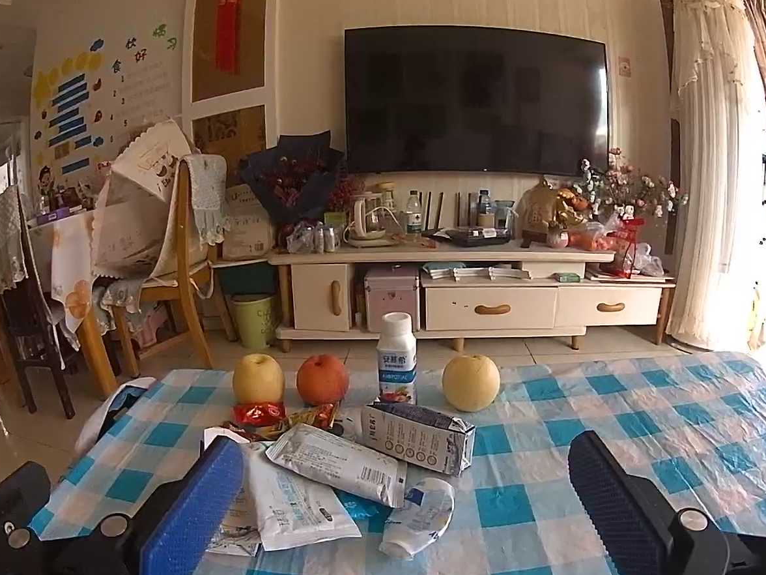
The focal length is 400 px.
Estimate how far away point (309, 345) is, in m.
1.78
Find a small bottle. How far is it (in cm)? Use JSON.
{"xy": [412, 207], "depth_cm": 172.9}
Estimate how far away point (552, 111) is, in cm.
155.4
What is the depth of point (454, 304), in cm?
161.0
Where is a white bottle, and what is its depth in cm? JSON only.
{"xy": [398, 349], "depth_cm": 51.1}
